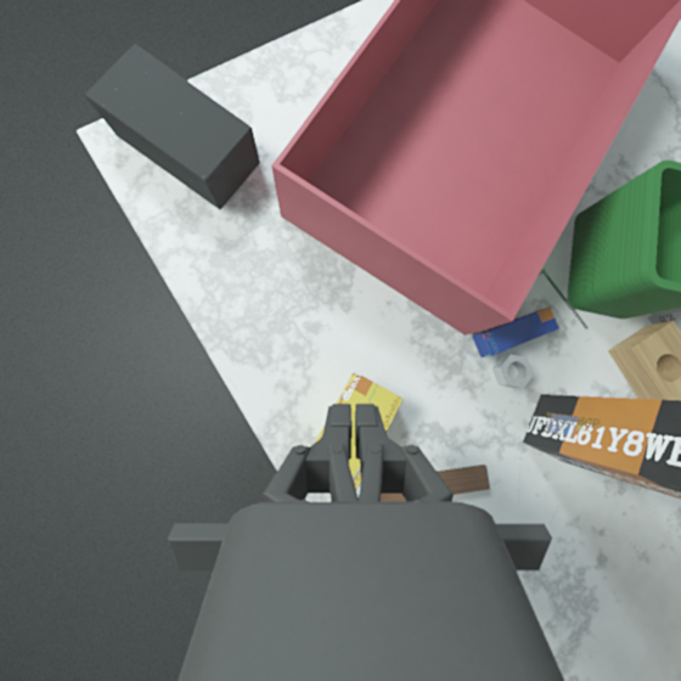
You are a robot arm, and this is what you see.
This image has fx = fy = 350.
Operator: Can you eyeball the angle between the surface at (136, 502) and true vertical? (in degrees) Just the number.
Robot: 90
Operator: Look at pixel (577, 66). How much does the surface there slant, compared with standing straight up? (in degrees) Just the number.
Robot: 90
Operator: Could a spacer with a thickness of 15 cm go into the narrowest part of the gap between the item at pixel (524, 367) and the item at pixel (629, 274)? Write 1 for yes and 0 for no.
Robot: 0
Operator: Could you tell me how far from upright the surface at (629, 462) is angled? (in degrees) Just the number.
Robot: 0
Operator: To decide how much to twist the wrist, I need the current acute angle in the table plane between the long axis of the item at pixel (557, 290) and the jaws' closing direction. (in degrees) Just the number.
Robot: 54
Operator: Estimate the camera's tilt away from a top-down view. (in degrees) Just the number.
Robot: 9
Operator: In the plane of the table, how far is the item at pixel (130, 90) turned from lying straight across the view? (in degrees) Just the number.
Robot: 35
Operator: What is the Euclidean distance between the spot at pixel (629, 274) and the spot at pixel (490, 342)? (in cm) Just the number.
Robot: 11
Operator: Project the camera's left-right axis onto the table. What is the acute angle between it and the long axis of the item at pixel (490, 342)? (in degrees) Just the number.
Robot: 21
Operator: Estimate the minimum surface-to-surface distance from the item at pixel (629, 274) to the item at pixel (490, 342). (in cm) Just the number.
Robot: 3
